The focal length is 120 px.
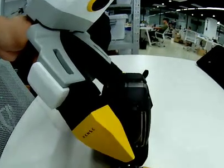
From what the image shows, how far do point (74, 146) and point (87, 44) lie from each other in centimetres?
13.6

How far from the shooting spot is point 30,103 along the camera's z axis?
0.263 metres

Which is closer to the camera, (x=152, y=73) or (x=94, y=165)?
(x=94, y=165)

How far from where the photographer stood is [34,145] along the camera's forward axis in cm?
14.6

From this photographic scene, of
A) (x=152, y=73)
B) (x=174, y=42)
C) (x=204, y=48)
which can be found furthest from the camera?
(x=174, y=42)

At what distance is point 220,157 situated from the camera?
3.47 inches

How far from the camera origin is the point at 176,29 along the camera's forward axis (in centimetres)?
433.3

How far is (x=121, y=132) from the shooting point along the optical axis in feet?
0.255

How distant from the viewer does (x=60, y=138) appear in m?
0.158

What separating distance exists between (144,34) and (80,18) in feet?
13.471

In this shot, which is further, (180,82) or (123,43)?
(123,43)

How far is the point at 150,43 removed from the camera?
364.6 cm

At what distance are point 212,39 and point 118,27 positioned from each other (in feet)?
16.227

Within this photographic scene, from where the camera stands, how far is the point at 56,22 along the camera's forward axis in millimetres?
86

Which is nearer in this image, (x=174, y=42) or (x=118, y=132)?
(x=118, y=132)

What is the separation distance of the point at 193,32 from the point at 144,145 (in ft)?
16.510

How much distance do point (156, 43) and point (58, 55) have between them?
14.501 feet

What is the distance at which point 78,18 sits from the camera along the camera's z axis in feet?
0.321

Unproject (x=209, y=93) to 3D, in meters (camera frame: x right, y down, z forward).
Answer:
(0.244, 0.011, 0.225)

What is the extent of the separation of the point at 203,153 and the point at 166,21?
195.28 inches

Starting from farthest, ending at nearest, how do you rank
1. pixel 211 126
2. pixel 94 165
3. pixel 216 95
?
pixel 216 95, pixel 211 126, pixel 94 165

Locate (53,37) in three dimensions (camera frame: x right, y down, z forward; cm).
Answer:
(-5.1, -4.3, 8.9)

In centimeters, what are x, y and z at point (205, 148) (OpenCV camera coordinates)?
(13.4, 8.6, 11.0)
